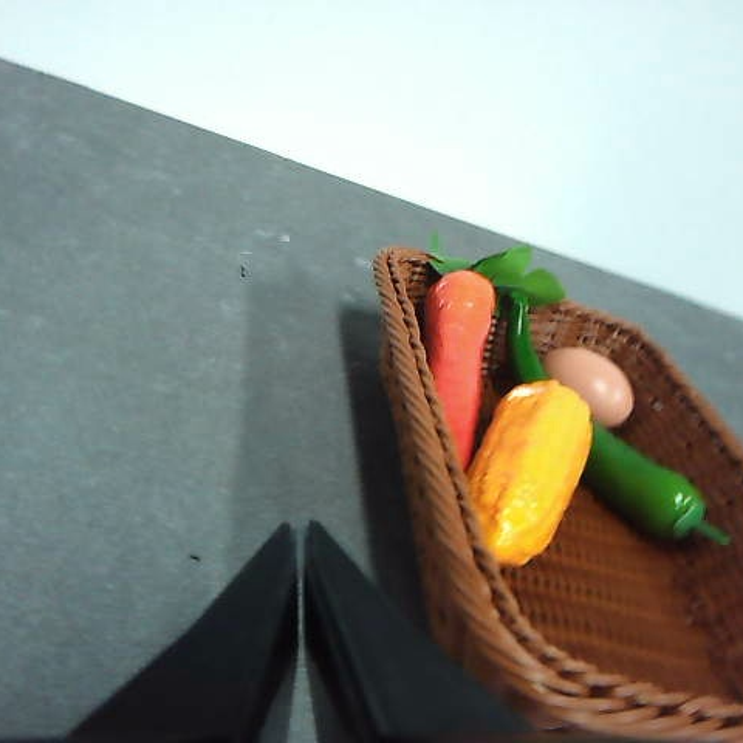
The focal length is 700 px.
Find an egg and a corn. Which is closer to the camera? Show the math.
Egg: pixel (590, 384), depth ≈ 41.5 cm
Corn: pixel (530, 466), depth ≈ 29.3 cm
Depths: 29.3 < 41.5
Answer: corn
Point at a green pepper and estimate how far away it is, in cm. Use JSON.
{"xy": [636, 482], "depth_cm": 35.4}
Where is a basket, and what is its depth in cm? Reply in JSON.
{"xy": [445, 527], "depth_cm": 23.5}
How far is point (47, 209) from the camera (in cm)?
45.4
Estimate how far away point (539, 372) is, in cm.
41.5
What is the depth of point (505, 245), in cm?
74.9
